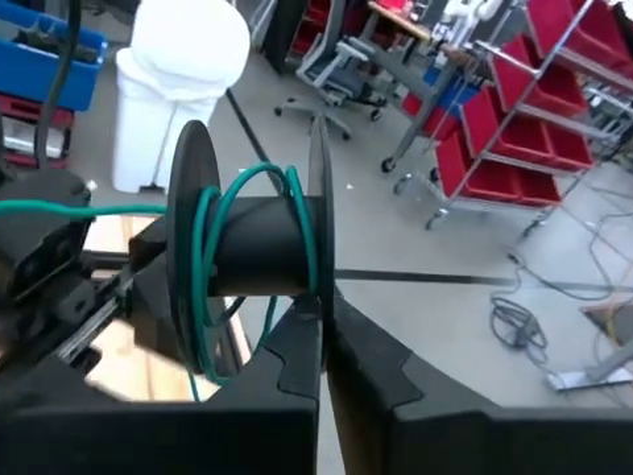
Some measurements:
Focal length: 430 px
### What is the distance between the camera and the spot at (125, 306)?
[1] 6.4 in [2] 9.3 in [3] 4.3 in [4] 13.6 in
2

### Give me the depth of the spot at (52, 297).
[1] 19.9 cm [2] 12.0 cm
1

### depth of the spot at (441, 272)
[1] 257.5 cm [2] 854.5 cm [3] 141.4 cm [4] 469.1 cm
1

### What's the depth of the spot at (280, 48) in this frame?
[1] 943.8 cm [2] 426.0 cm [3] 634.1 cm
2

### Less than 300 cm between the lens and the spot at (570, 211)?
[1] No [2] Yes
1

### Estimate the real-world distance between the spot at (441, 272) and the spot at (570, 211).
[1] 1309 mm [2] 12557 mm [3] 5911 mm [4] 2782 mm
4

